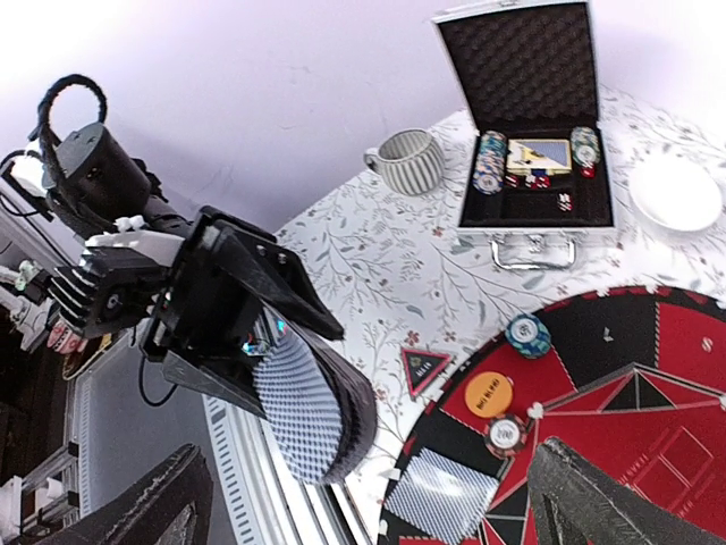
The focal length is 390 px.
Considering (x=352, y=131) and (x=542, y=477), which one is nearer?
(x=542, y=477)

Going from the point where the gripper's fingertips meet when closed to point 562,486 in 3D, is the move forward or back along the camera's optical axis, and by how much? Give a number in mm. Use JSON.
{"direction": "back", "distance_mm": 20}

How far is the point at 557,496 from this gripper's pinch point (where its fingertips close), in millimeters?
50

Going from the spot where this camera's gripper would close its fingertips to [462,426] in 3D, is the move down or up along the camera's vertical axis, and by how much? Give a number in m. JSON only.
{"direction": "down", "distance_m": 0.103}

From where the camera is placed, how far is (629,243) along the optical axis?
0.389 m

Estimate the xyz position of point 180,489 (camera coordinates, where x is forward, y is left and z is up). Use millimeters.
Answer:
(76, 44, -53)

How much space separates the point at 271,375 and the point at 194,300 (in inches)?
2.47

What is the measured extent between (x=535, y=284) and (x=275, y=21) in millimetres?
555

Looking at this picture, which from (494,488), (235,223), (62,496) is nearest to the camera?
(235,223)

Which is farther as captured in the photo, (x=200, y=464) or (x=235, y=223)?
(x=235, y=223)

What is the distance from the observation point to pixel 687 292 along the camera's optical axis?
320mm

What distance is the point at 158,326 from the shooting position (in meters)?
0.207

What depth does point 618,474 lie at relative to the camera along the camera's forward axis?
0.262m

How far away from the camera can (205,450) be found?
0.463 meters

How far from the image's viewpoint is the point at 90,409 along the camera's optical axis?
633mm

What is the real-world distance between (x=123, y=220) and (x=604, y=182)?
506 mm

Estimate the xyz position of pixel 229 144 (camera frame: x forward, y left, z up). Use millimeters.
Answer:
(628, 237, 220)

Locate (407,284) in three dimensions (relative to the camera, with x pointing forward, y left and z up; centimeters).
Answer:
(49.6, -5.5, -1.8)

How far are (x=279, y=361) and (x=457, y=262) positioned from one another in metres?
0.347

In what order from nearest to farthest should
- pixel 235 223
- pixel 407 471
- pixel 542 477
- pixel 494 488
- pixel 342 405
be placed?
pixel 542 477
pixel 342 405
pixel 235 223
pixel 494 488
pixel 407 471

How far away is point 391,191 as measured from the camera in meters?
0.622

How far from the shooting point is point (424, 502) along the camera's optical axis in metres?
0.323

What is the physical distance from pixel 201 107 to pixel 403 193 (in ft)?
1.203

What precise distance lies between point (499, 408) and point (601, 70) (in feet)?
2.051

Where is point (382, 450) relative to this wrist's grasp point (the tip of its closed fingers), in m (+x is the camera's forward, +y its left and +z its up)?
(0.284, -0.018, -0.137)

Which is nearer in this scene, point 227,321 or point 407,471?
point 227,321

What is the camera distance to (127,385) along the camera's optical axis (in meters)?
0.623
